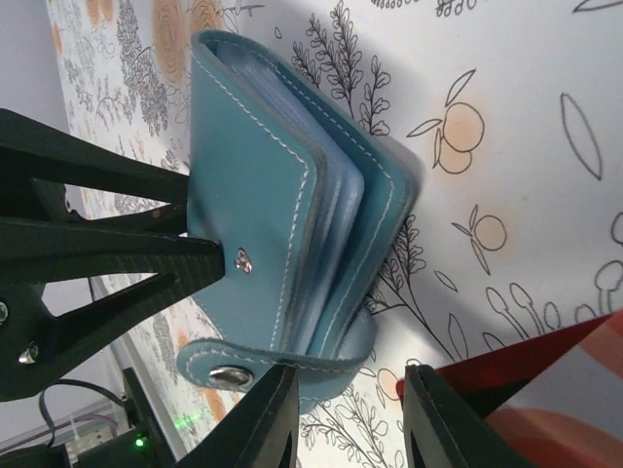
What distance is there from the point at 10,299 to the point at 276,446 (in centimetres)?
10.0

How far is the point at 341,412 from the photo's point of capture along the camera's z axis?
135 millimetres

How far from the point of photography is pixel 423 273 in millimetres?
92

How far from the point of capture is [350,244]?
97 millimetres

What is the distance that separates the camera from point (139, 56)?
230 millimetres

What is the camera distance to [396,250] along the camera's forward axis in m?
0.098

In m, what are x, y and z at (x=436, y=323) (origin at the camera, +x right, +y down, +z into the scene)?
(0.028, 0.020, 0.092)

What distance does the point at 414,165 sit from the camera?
0.088 meters

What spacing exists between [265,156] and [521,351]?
0.067m

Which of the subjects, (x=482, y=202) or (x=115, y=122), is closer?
(x=482, y=202)

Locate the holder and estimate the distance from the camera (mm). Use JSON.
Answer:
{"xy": [294, 224], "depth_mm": 95}

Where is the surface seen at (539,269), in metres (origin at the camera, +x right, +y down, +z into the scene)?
(0.040, 0.006, 0.069)

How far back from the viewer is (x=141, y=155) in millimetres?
268

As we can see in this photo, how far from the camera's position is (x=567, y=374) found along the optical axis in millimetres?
68

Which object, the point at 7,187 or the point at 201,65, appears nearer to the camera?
the point at 201,65

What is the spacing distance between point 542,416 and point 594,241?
35 millimetres

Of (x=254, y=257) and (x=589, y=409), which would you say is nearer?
(x=589, y=409)

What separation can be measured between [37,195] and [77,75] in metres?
0.289
